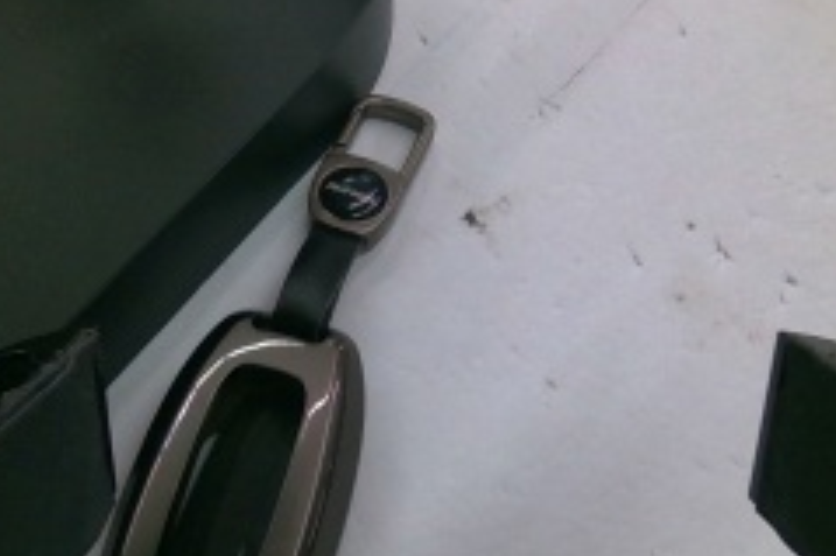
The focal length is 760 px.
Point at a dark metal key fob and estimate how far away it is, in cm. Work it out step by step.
Pixel: (218, 550)
Edges: (165, 399), (356, 456)
Apparent span = √((356 − 165)² + (456 − 399)²) = 199 px
Real span ≈ 3.9 cm
Distance = focal length × real span ÷ apparent span = 760 × 3.9 ÷ 199 = 14.9 cm
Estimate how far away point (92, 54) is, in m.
0.204
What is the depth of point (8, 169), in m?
0.188
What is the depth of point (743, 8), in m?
0.212
